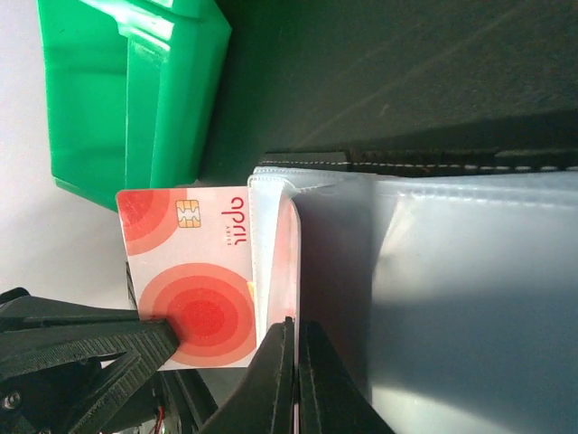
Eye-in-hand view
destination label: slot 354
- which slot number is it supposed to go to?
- it should go to slot 354.
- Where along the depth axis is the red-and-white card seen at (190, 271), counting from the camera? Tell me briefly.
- I'd say 14.6 centimetres.
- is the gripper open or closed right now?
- it looks open, with a gap between its black fingers.
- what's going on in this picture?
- a black gripper is up close to a chip card at the edge of a clear plastic pocket on something black and stitched, with a green plastic container off to the side.
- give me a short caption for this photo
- gripper by a card and clear pocket
